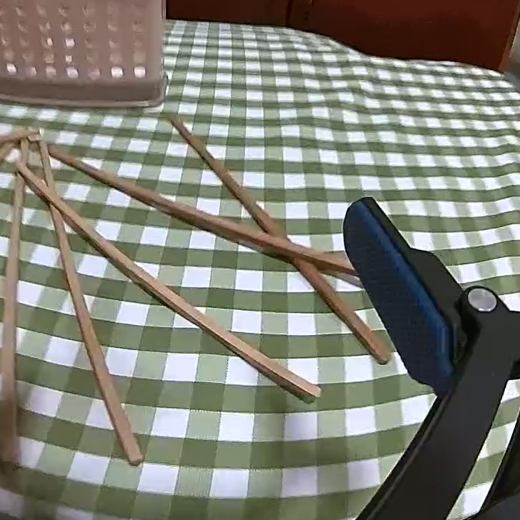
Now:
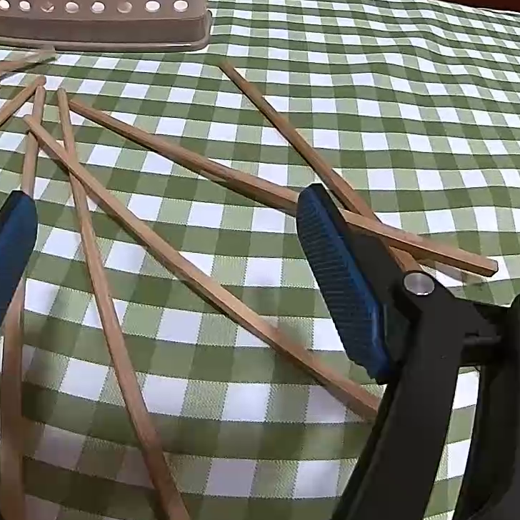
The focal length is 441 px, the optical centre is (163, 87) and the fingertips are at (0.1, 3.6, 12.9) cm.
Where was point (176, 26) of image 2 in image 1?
[136, 88]
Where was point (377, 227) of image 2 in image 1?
[289, 246]
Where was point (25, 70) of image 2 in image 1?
[12, 122]
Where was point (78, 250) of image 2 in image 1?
[58, 261]
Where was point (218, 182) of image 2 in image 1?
[165, 212]
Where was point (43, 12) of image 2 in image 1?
[26, 74]
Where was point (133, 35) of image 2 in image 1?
[101, 95]
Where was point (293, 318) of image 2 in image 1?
[216, 309]
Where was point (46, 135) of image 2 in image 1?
[31, 174]
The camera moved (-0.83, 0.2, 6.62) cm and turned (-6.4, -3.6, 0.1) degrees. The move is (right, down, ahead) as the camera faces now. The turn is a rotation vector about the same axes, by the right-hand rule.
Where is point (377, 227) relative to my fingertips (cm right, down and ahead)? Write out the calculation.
Same point in image 1: (289, 246)
Lens distortion: too large to triangulate
Depth ≈ 16.8 cm
Right of the camera ≈ 9.3 cm
Down from the camera ≈ 6.1 cm
Offset = (right, down, depth) - fingertips = (9.3, 6.1, 16.8) - (0.1, 3.6, 12.9) = (9.2, 2.5, 3.9) cm
Between the fingers? no
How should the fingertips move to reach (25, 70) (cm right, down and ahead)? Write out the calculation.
Same point in image 1: (12, 122)
Lens distortion: too large to triangulate
Depth ≈ 29.5 cm
Right of the camera ≈ -9.6 cm
Down from the camera ≈ -1.2 cm
Offset = (right, down, depth) - fingertips = (-9.6, -1.2, 29.5) - (0.1, 3.6, 12.9) = (-9.7, -4.8, 16.6) cm
Between the fingers? no
